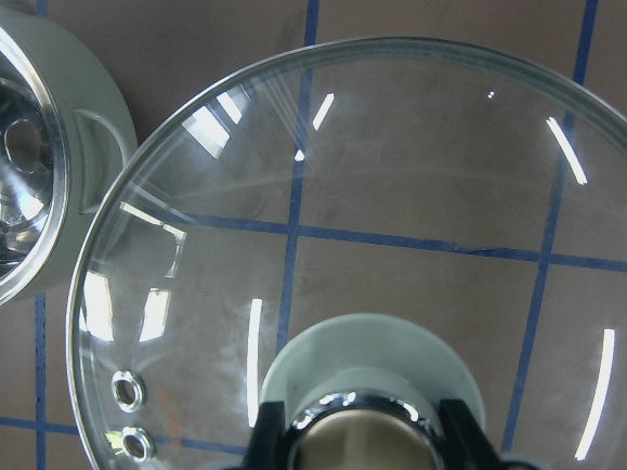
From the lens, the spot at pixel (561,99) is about 0.18 metres away.
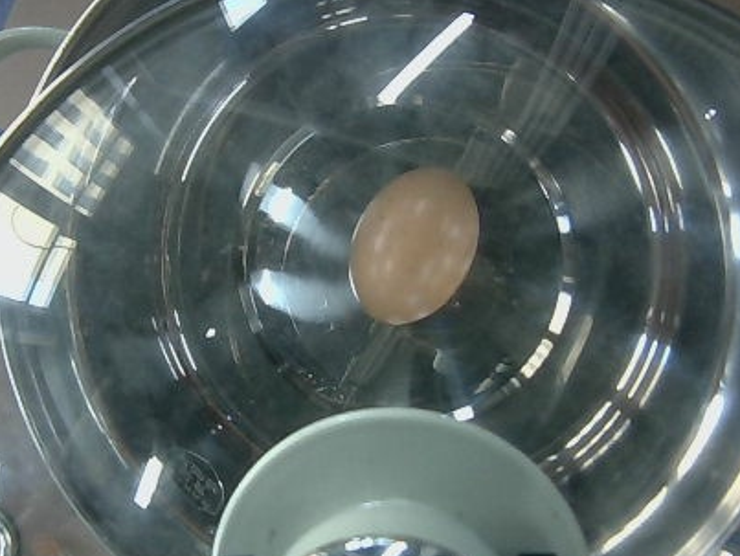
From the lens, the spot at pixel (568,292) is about 0.29 metres away.
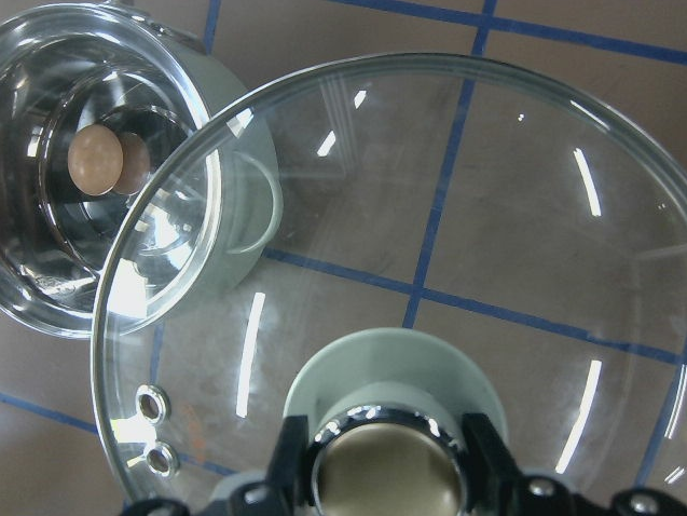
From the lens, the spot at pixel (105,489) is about 0.55 metres away.
